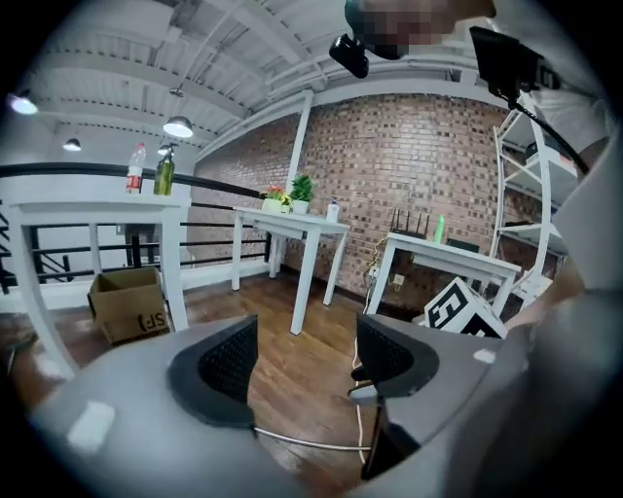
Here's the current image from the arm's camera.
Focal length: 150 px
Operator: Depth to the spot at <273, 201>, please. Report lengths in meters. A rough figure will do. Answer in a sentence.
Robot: The spot at <273, 201> has a depth from the camera of 0.9 m.
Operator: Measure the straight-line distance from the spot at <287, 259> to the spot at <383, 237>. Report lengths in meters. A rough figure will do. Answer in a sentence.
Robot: The spot at <287, 259> and the spot at <383, 237> are 1.2 m apart.
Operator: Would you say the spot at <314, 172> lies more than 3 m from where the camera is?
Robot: No.
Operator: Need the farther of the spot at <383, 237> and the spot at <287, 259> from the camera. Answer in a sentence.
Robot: Of the spot at <383, 237> and the spot at <287, 259>, the one sitting further away is the spot at <287, 259>.
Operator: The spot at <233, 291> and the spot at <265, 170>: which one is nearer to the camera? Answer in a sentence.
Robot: When the spot at <233, 291> and the spot at <265, 170> are compared by distance to the camera, the closer is the spot at <233, 291>.
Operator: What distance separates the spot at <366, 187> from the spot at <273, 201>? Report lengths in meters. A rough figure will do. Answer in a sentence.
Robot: The 3D distance between the spot at <366, 187> and the spot at <273, 201> comes to 1.0 m.
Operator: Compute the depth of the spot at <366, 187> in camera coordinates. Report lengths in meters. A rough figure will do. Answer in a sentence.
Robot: The depth of the spot at <366, 187> is 1.4 m.
